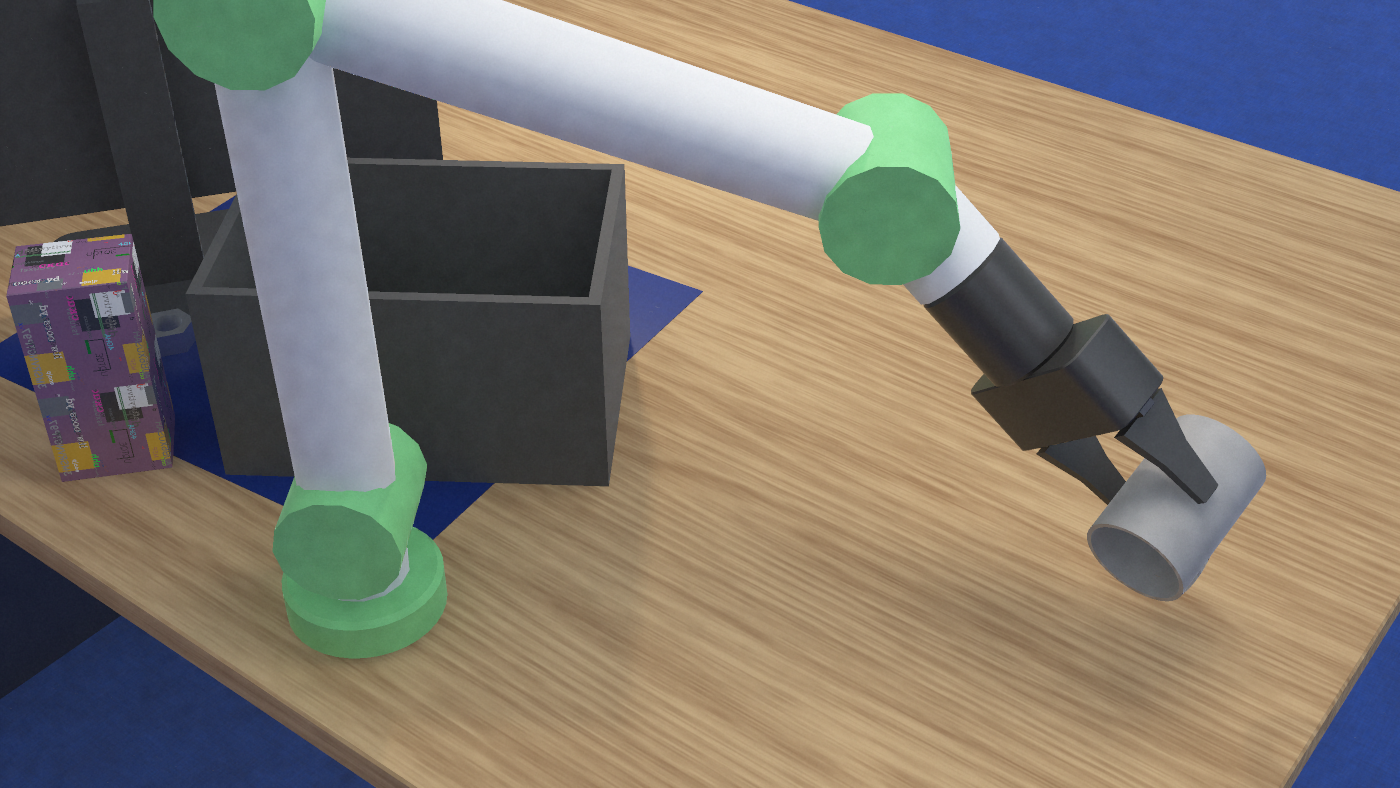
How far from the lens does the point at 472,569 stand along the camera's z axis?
49.58 inches

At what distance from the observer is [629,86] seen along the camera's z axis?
98.7 cm

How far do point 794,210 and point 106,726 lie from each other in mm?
1520

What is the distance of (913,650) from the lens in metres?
1.19

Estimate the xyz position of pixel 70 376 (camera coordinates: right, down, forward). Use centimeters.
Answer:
(-46.8, -1.3, 128.1)

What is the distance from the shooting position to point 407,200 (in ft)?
4.62

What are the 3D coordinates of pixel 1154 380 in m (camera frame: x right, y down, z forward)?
(0.281, -0.008, 1.065)

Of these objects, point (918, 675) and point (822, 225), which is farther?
point (918, 675)

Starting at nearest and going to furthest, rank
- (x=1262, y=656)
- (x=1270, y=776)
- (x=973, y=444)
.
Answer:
(x=1270, y=776), (x=1262, y=656), (x=973, y=444)

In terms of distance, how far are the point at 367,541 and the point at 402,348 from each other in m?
0.18

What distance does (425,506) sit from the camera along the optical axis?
131.4cm

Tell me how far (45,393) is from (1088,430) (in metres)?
0.76

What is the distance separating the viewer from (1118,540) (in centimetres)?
114.5

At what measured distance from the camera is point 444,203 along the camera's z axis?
140.7 centimetres

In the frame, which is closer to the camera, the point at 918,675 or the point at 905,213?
the point at 905,213

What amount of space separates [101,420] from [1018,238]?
2.720 ft

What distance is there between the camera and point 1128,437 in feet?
3.50
